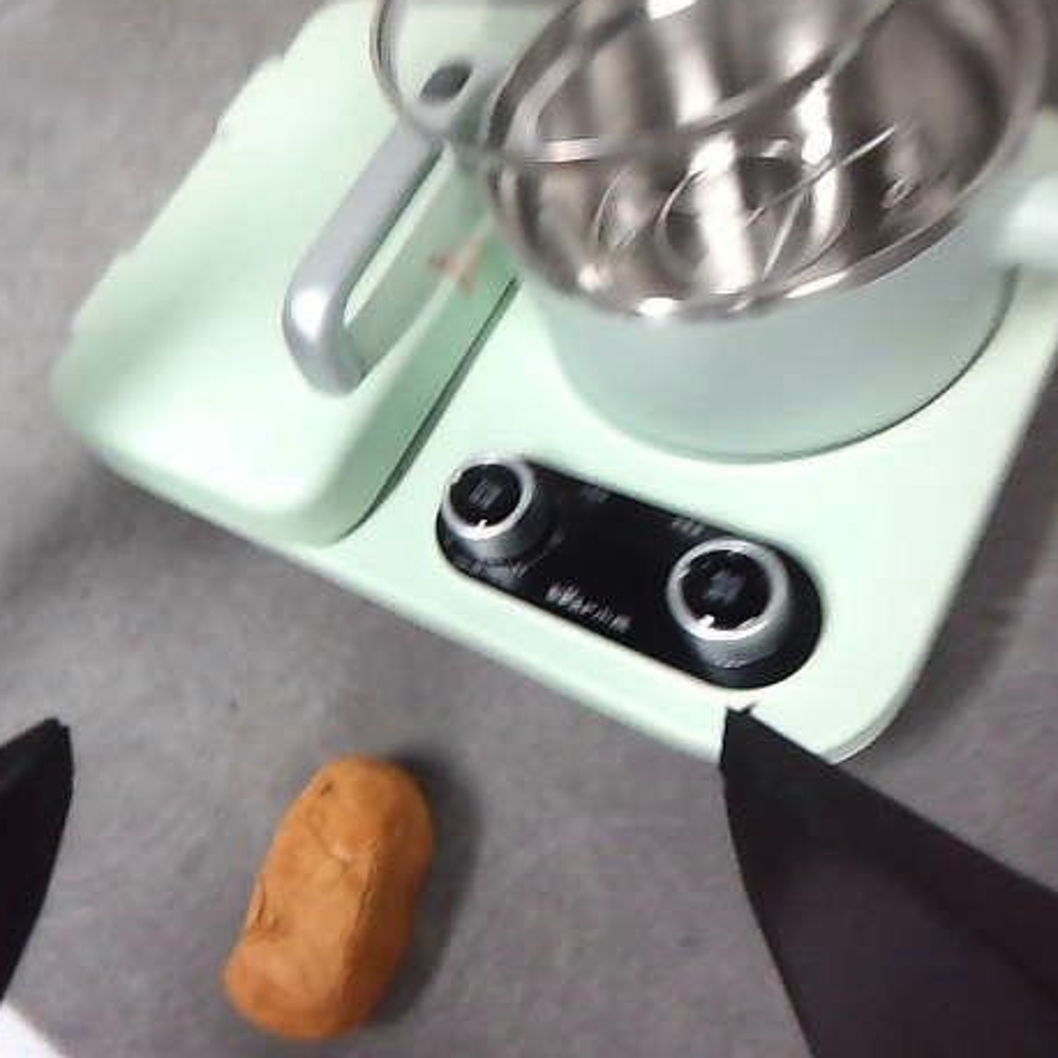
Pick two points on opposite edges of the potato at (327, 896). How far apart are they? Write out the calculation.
Real size ≈ 5.4 cm
Endpoints: (262, 872), (409, 926)
Size in pixels = sqrt((409 - 262)^2 + (926 - 872)^2) = 157 px
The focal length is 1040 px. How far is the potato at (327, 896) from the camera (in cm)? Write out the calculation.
Distance = focal length * real size / size in pixels = 1040 * 5.4 / 157 = 35.8 cm
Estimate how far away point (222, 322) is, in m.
0.426
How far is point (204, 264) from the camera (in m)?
0.447
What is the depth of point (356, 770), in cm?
36.7
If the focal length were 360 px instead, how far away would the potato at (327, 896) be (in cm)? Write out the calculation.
Distance = focal length * real size / size in pixels = 360 * 5.4 / 157 = 12.4 cm
